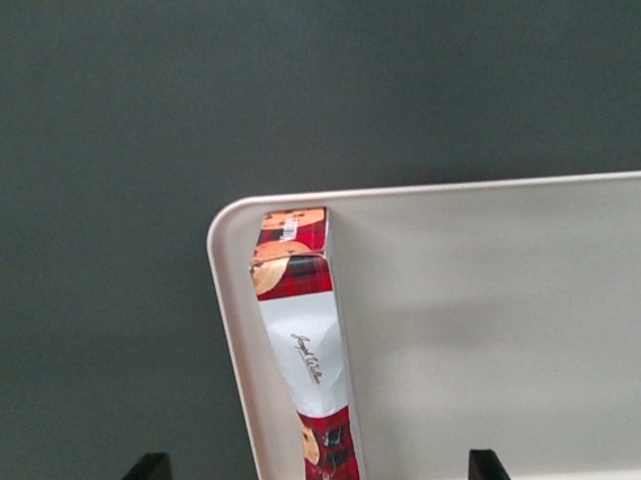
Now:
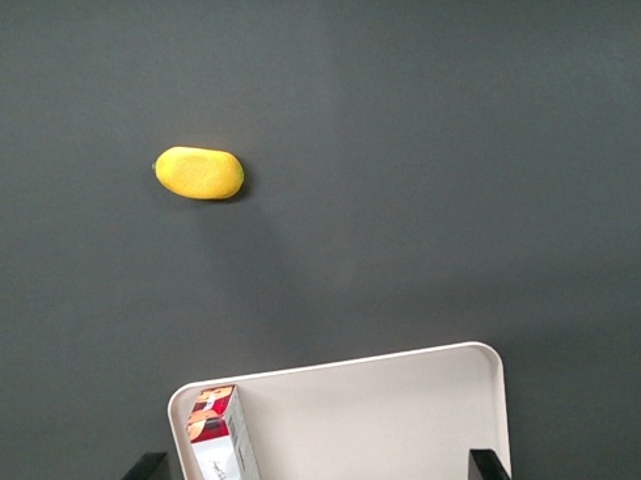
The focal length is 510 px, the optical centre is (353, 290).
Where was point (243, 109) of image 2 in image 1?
out of view
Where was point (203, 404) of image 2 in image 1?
[278, 232]
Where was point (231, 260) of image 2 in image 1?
out of view
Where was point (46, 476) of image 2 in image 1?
[7, 334]
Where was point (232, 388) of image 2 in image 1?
[324, 212]
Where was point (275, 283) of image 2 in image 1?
[432, 4]
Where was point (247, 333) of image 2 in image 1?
[361, 108]
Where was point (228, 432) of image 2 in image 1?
[331, 284]
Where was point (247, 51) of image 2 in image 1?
out of view
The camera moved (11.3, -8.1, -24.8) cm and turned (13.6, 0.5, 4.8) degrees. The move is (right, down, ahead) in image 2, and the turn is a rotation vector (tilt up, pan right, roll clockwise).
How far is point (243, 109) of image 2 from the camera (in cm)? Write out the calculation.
Same point in image 1: out of view, so can't triangulate
Estimated depth ≈ 50.7 cm
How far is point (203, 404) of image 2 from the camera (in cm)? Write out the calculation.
Same point in image 1: (278, 232)
Lens distortion: small
Without the rotation = (278, 232) rotated by (-13.6, -0.5, -4.8) degrees = (274, 360)
Parallax in x = 274 - 203 = 71 px
Pixels from centre = 274 - 353 = -79 px
Depth = (focal length × move right - pixels from centre × move ahead) / parallax = (510 × 11.3 - (-79) × (-24.8)) / 71 = (5763 - 1959.2) / 71 = 3803.8 / 71 = 53.6 cm
